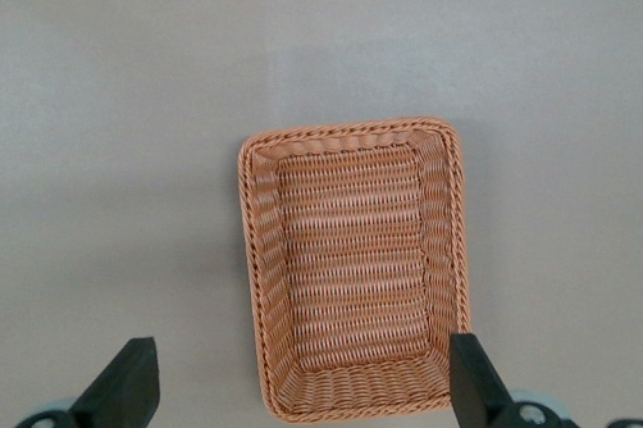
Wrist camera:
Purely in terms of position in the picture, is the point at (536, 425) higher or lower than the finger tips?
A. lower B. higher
A

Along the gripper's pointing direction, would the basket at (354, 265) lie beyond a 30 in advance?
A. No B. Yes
A

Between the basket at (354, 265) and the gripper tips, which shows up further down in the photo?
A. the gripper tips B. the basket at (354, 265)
A

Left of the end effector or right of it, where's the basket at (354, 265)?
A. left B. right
B

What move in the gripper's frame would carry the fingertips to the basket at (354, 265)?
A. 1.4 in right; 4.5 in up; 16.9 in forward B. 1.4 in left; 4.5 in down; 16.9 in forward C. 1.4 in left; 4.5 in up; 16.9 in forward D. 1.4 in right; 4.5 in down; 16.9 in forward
D

